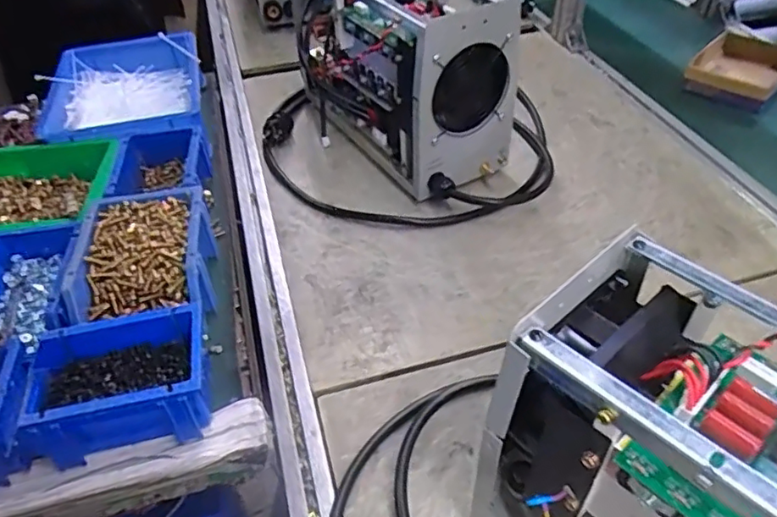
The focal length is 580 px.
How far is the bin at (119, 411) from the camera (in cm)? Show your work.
Edge pixels: (17, 422), (208, 385)
Physical span: about 16.9 cm
Span in pixels = sqrt((208 - 17)^2 + (422 - 385)^2) = 195 px
Depth = focal length * physical span / span in pixels = 580 * 16.9 / 195 = 50.3 cm
